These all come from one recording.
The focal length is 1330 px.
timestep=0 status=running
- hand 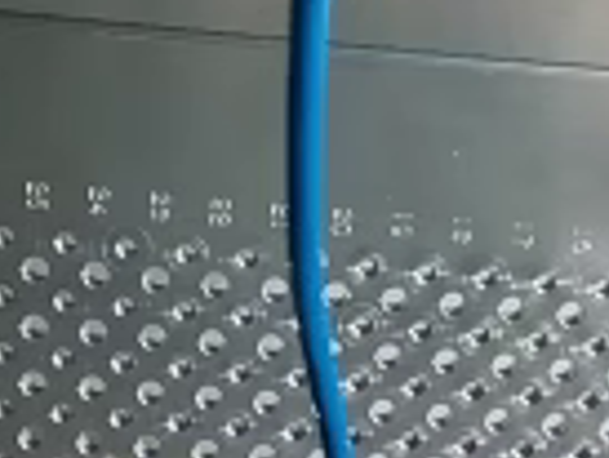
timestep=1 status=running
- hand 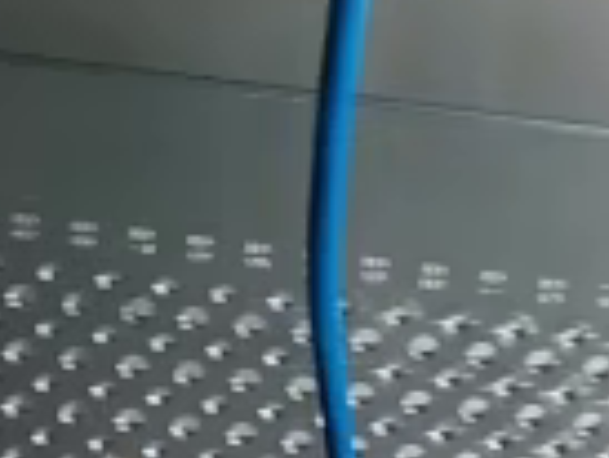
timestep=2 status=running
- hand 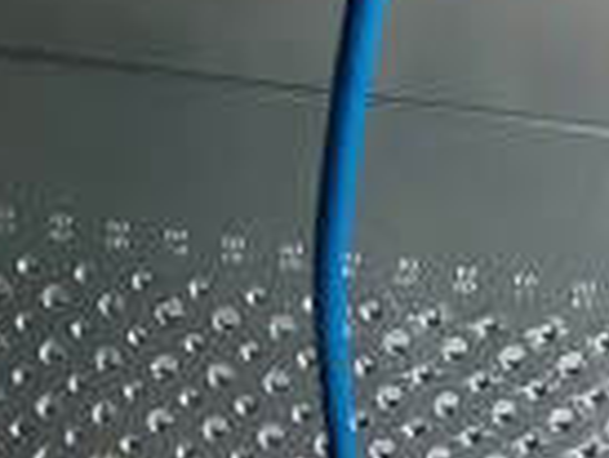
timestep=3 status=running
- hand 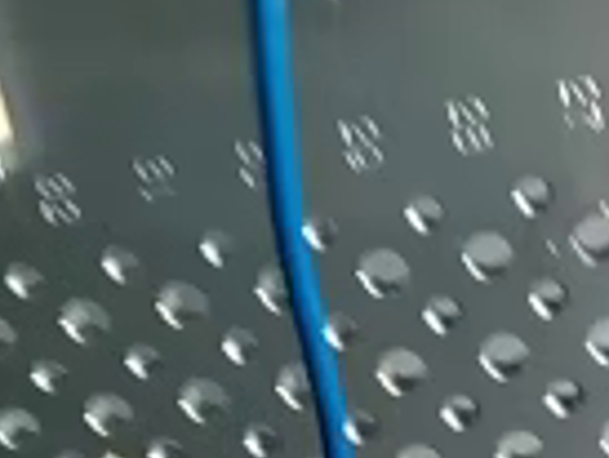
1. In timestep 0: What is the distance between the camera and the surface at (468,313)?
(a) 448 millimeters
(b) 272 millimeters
(a) 448 millimeters
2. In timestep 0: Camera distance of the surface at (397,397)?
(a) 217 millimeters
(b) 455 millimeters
(b) 455 millimeters
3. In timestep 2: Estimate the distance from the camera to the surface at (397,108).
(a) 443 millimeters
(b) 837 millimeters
(a) 443 millimeters
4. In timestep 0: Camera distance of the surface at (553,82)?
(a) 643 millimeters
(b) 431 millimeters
(b) 431 millimeters
